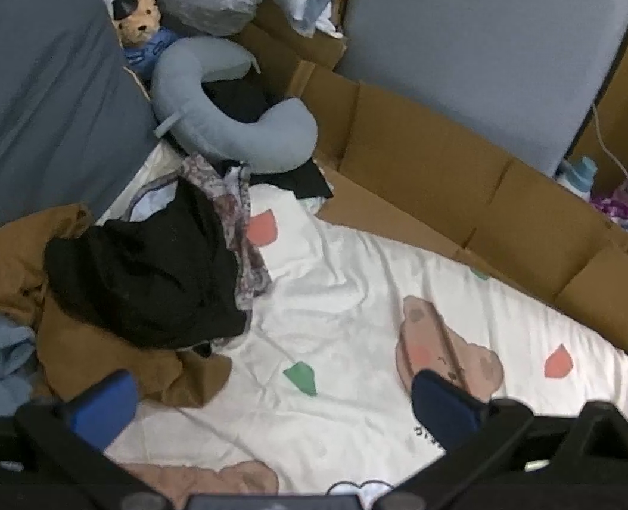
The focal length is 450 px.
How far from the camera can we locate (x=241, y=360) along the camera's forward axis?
584 mm

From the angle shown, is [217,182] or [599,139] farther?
[599,139]

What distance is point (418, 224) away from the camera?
32.98 inches

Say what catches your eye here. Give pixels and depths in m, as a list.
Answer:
- brown garment (87, 327): 0.476 m

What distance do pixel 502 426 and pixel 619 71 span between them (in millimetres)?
945

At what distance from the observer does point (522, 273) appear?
758 millimetres

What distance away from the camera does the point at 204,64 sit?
687 millimetres

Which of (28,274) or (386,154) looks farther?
(386,154)

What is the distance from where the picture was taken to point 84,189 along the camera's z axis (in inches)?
22.79

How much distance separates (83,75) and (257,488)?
0.596 metres

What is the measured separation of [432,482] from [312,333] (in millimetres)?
568

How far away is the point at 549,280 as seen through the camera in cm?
72.9

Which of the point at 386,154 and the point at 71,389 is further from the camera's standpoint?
the point at 386,154

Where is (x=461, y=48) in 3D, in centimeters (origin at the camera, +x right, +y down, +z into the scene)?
(24.4, -33.6, 63.2)

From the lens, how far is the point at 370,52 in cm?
72.1

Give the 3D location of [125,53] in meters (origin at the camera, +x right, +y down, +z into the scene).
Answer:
(-0.313, -0.347, 0.640)

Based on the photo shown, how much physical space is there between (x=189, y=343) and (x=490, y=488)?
19.47 inches

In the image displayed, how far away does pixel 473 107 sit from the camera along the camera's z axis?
0.684 m
